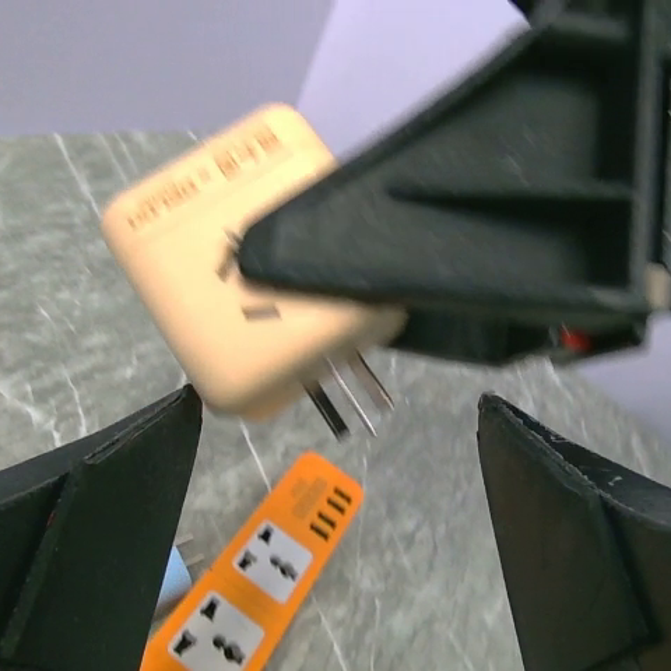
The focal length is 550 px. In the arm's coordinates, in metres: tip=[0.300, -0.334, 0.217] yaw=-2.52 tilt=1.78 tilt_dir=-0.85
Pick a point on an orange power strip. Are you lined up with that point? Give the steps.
Orange power strip: at (231, 621)
Where the gripper would land if lowered straight down: (337, 404)
Error right in the image: about 0.016 m (as if seen from straight overhead; perspective puts the point's pixel left of the landing spot)
Error up in the image: about 0.016 m (as if seen from straight overhead; perspective puts the point's pixel below the landing spot)
Image right, in the arm's axes = (cos(yaw), sin(yaw)) = (cos(-2.52), sin(-2.52)) = (-0.813, -0.582)
Image up, in the arm's axes = (-sin(yaw), cos(yaw)) = (0.582, -0.813)
Move = error right * image right + error up * image up = 0.016 * (-0.813, -0.582) + 0.016 * (0.582, -0.813) = (-0.004, -0.022) m
Target = tip + move = (0.300, -0.334) + (-0.004, -0.022) = (0.296, -0.356) m
Length of the move = sqrt((-0.004)^2 + (-0.022)^2) = 0.022 m
Lined up (within 0.02 m)? 0.022 >= 0.02, so no
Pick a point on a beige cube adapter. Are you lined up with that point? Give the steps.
Beige cube adapter: at (253, 348)
Where the gripper would land if lowered straight down: (337, 404)
Error right in the image: about -0.028 m
Error up in the image: about -0.019 m (as if seen from straight overhead; perspective puts the point's pixel above the landing spot)
Image right, in the arm's axes = (cos(yaw), sin(yaw)) = (cos(-2.52), sin(-2.52)) = (-0.813, -0.582)
Image up, in the arm's axes = (-sin(yaw), cos(yaw)) = (0.582, -0.813)
Move = error right * image right + error up * image up = -0.028 * (-0.813, -0.582) + (-0.019) * (0.582, -0.813) = (0.012, 0.032) m
Target = tip + move = (0.300, -0.334) + (0.012, 0.032) = (0.312, -0.302) m
Length of the move = sqrt(0.012^2 + 0.032^2) = 0.034 m
Lined up (within 0.02 m)? 0.034 >= 0.02, so no
